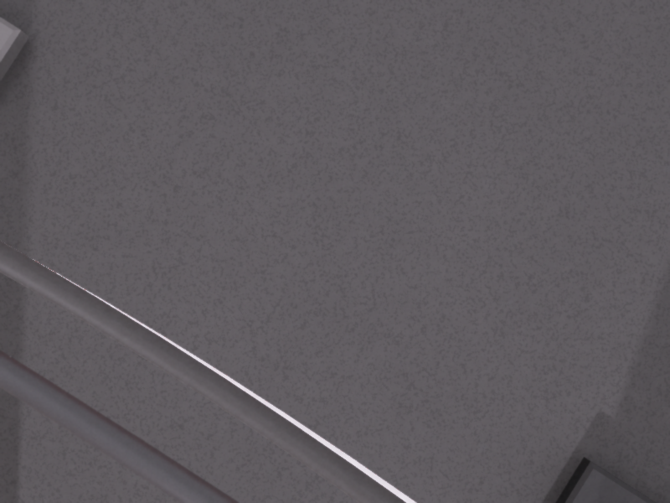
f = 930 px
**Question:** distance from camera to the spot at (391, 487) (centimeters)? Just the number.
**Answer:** 26.2

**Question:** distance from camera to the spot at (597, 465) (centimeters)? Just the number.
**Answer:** 40.1

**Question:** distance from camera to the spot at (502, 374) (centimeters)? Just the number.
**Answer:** 41.5

